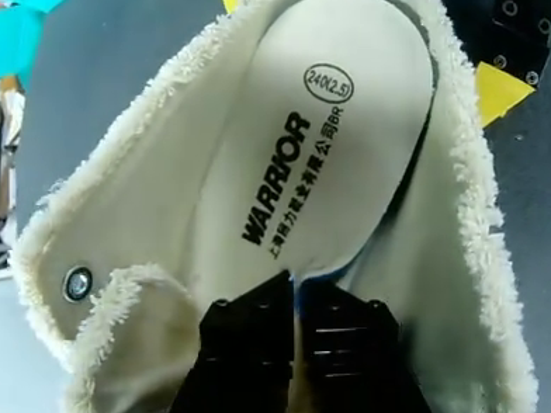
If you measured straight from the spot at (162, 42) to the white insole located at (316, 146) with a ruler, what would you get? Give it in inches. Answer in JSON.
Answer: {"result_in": 5.3}
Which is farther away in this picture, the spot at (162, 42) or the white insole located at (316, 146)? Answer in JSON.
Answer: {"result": "spot at (162, 42)"}
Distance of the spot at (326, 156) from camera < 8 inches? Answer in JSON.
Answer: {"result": true}
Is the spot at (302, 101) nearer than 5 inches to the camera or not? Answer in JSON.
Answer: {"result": true}
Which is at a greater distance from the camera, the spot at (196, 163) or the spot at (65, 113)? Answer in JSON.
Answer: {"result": "spot at (65, 113)"}
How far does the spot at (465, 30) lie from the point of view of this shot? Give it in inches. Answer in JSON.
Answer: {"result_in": 3.4}
